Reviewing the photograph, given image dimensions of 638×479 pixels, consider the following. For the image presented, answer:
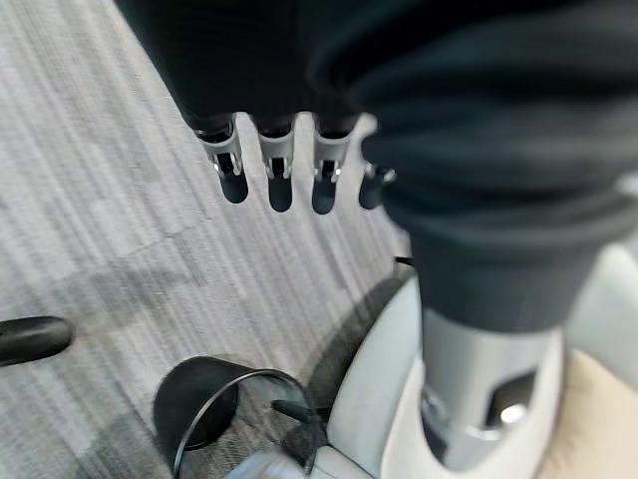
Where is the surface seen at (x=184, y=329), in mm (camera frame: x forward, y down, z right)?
(577, 133, -260)

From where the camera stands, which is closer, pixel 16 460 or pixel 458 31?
pixel 458 31

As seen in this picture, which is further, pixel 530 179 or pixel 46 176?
pixel 46 176

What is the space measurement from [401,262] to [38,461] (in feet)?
2.90

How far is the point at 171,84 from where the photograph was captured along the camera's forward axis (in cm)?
7.9

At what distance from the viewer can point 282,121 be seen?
4.78 inches

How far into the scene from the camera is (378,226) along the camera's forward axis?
2.986 ft

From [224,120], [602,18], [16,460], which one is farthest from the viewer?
[16,460]

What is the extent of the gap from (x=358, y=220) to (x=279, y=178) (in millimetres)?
699

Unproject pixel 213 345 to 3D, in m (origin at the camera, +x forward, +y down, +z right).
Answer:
(0.608, 0.171, -0.218)

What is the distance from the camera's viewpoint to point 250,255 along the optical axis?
2.171 ft

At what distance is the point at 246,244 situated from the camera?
0.66 metres

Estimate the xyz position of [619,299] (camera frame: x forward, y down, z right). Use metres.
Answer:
(0.691, 0.093, 0.651)

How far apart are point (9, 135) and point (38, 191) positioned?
0.09 metres

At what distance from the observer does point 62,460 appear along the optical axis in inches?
18.40

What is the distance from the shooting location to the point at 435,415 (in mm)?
70

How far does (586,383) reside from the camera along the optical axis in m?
0.68

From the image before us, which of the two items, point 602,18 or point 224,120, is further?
point 224,120

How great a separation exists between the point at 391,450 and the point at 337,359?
1.007 feet

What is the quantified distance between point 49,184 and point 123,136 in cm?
13.5

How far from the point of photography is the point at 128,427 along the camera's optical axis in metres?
0.52

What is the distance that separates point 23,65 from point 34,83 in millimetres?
28

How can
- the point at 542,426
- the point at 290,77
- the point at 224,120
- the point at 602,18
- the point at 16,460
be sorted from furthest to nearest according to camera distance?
the point at 542,426
the point at 16,460
the point at 224,120
the point at 290,77
the point at 602,18
